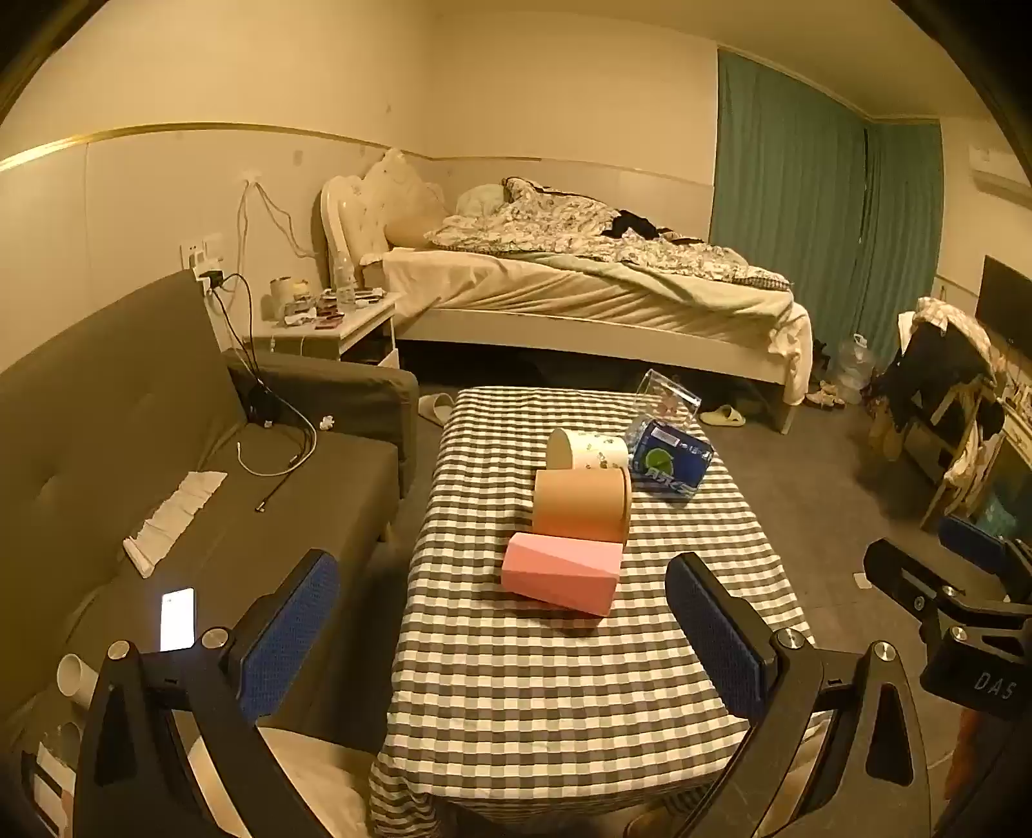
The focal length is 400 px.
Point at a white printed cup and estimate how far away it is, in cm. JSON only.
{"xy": [585, 451], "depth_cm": 42.8}
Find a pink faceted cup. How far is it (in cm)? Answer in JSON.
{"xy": [560, 574], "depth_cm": 30.2}
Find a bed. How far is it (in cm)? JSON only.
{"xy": [581, 277], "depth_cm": 138.6}
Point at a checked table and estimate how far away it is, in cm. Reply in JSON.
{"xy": [549, 677], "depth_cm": 27.2}
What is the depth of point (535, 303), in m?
1.46
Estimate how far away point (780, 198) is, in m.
2.10
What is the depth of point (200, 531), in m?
0.60
